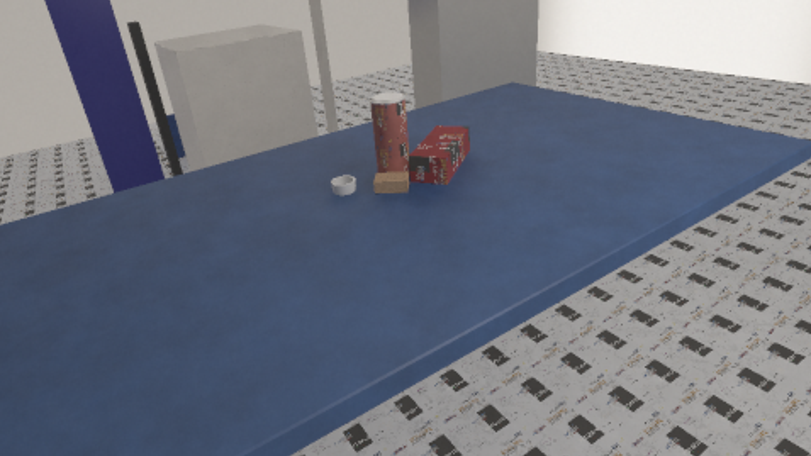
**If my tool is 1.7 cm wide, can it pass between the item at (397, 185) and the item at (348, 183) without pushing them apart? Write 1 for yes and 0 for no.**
1

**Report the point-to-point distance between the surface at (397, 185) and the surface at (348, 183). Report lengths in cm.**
7.6

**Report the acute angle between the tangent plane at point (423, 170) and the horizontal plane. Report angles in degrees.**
90

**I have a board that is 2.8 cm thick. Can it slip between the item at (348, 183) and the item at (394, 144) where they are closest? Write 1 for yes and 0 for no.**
1

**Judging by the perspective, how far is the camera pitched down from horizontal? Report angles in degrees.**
29

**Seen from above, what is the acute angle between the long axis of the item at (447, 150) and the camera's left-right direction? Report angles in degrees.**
70

